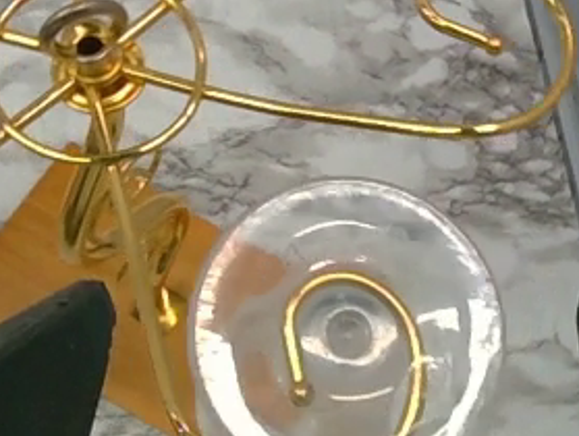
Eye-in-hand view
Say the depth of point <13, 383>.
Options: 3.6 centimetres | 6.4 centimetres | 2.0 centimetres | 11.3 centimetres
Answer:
11.3 centimetres
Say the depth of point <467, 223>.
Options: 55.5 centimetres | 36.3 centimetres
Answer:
55.5 centimetres
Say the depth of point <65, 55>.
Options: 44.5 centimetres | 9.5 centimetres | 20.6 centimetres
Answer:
20.6 centimetres
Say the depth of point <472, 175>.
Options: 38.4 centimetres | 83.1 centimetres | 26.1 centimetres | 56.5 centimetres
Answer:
56.5 centimetres
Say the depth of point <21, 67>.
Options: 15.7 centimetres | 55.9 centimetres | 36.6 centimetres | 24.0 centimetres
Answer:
55.9 centimetres
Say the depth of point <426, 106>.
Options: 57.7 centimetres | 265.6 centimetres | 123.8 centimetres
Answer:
57.7 centimetres
